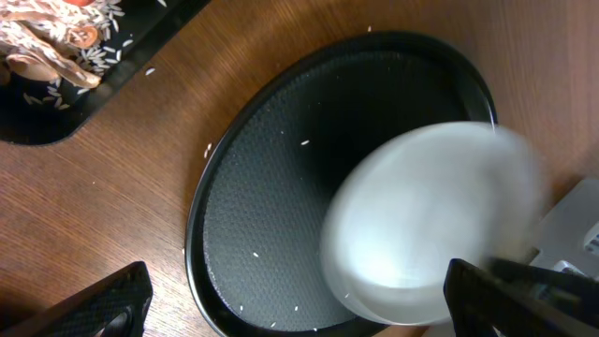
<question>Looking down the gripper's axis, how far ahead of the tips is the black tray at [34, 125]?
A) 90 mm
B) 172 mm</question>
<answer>A</answer>
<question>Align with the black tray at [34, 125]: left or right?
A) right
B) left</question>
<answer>B</answer>
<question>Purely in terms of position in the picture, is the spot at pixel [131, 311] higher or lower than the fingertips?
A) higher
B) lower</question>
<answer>B</answer>
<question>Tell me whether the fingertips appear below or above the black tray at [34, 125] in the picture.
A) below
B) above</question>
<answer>A</answer>
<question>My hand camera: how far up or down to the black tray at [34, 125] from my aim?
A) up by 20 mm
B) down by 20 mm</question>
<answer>A</answer>
